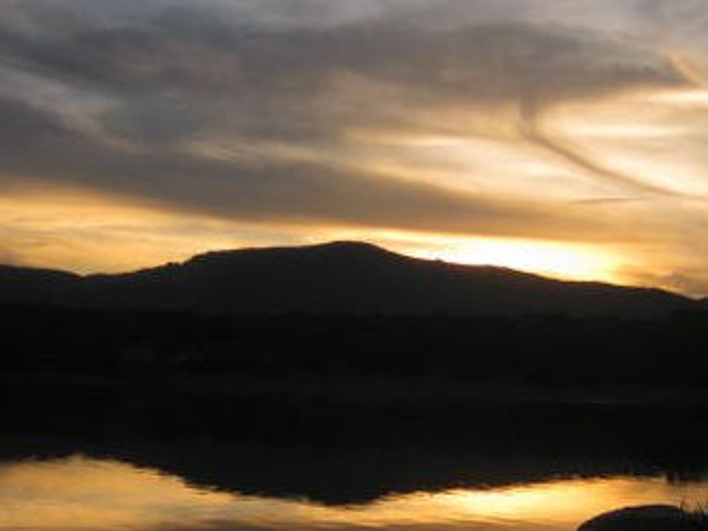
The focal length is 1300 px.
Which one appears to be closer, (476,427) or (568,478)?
(568,478)

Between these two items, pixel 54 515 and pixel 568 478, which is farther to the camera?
pixel 568 478

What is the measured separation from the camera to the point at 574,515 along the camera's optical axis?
23219mm

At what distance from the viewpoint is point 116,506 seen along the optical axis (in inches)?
897

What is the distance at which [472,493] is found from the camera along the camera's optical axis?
25.6 meters

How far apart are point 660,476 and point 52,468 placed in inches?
545

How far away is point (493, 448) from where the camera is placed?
35.2 metres

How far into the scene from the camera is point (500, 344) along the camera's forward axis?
2885 inches

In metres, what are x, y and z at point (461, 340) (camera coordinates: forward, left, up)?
(74.40, -6.19, -4.30)

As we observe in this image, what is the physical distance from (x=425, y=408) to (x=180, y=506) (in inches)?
1114

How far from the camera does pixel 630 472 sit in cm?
3079

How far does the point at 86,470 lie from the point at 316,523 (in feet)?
27.1

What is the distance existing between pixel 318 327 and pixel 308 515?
57.8 metres

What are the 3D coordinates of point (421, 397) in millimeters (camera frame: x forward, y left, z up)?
(57639, -2990, -5896)

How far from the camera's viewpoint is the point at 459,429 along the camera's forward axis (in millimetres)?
40923

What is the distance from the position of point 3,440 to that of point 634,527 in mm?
19669

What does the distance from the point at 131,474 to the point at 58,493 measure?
131 inches

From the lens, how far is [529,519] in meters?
22.5

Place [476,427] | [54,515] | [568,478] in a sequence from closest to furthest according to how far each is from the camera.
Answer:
1. [54,515]
2. [568,478]
3. [476,427]

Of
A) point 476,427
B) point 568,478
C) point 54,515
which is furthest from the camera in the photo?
point 476,427

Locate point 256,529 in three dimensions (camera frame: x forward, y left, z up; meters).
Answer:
(20.57, 1.54, -4.20)

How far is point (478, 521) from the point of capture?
21.9 m
